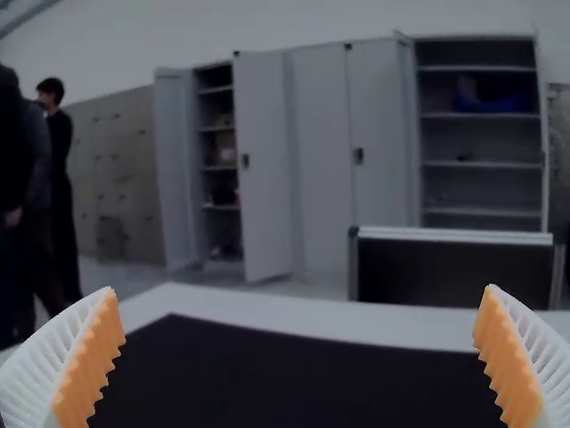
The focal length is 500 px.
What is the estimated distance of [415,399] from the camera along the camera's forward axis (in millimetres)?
685

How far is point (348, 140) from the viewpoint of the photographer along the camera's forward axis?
365.1 centimetres

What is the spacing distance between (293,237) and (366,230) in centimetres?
226.4

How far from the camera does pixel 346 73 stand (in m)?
3.553

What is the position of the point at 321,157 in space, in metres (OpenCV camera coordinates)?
(0.229, -0.506, 3.791)

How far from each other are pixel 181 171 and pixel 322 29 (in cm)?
174.0

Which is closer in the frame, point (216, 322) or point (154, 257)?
point (216, 322)

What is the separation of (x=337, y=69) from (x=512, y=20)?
1471mm

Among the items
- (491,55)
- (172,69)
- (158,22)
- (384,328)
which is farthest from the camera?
(158,22)

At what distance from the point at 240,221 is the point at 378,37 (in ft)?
7.056

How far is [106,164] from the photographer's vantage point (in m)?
4.932

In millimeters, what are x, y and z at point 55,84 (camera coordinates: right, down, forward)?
(-1729, -1017, 3085)

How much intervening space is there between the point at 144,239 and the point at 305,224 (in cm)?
183.1

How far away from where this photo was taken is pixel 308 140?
3.814 metres

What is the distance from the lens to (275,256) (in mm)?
3930

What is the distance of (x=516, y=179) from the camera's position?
3437 mm

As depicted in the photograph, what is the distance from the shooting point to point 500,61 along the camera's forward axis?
3234 mm

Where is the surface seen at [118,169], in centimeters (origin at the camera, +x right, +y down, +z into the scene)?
(-180.2, -55.6, 485.3)

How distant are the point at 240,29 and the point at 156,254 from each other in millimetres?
2338

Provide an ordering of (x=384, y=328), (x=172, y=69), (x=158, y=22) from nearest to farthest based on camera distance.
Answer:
(x=384, y=328) → (x=172, y=69) → (x=158, y=22)

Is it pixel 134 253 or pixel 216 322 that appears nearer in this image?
pixel 216 322

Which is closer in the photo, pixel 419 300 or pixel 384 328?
pixel 384 328

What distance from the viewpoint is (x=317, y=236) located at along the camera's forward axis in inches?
154.90
